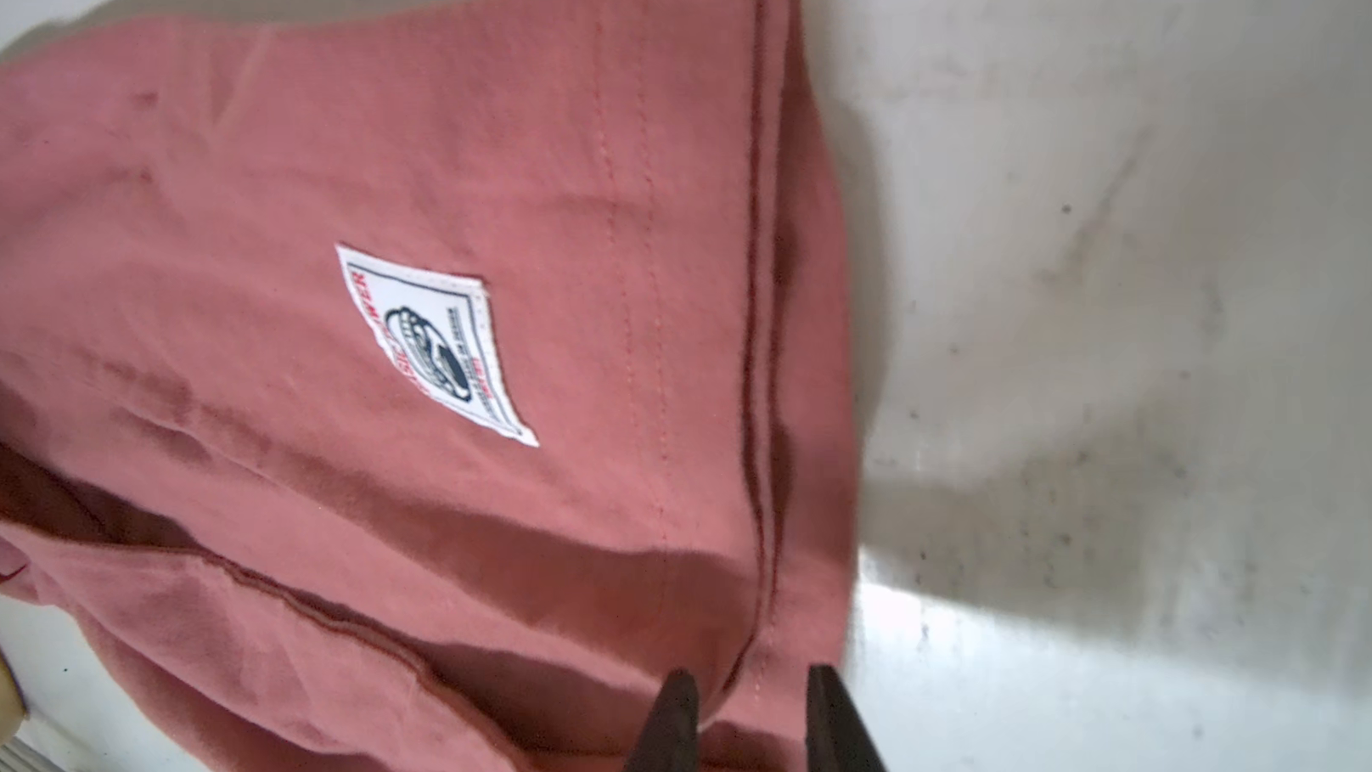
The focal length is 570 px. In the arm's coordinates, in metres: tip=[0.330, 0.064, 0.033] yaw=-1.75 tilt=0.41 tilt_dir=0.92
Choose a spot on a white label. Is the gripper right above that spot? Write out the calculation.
White label: pixel (439, 348)
Going straight down, the gripper lands at: (782, 619)
Offset right in the picture: about -0.072 m
Offset up in the picture: about 0.048 m
Picture right, in the arm's axes = (cos(yaw), sin(yaw)) = (cos(-1.75), sin(-1.75)) = (-0.178, -0.984)
Picture up, in the arm's axes = (-sin(yaw), cos(yaw)) = (0.984, -0.178)
Move = offset right * picture right + offset up * picture up = -0.072 * (-0.178, -0.984) + 0.048 * (0.984, -0.178) = (0.060, 0.062) m
Goal = tip + move = (0.330, 0.064) + (0.060, 0.062) = (0.390, 0.126) m
Distance to move = sqrt(0.060^2 + 0.062^2) = 0.086 m
Lined up (within 0.02 m)? 0.086 >= 0.02, so no
